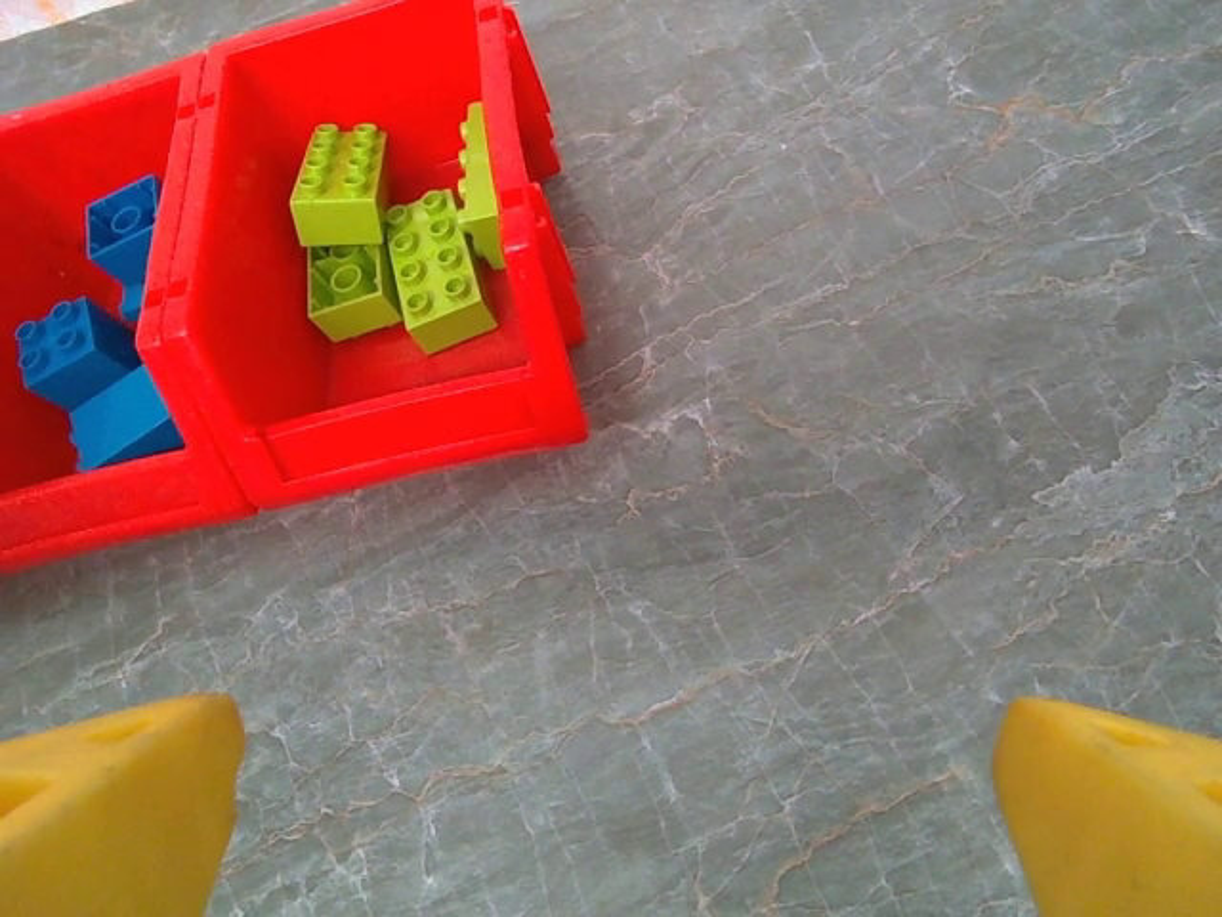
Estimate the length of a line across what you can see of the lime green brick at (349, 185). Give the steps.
Real size: about 3.3 cm
Edges: (296, 185), (386, 185)
Apparent size = 386 - 296 = 90 px
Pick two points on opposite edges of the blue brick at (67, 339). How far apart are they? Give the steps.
Real size: about 3.8 cm
Edges: (51, 310), (97, 392)
Apparent size = sqrt((97 - 51)^2 + (392 - 310)^2) = 94 px
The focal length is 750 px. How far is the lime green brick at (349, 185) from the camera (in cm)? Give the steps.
Distance = focal length * real size / apparent size = 750 * 3.3 / 90 = 27.5 cm
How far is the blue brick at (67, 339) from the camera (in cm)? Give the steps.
Distance = focal length * real size / apparent size = 750 * 3.8 / 94 = 30.3 cm
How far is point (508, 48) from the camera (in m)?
0.26
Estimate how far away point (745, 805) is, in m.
0.21
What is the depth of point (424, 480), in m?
0.28
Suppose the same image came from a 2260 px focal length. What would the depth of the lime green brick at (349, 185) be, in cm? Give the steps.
Distance = focal length * real size / apparent size = 2260 * 3.3 / 90 = 82.9 cm
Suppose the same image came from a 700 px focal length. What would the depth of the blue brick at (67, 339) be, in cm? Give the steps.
Distance = focal length * real size / apparent size = 700 * 3.8 / 94 = 28.3 cm
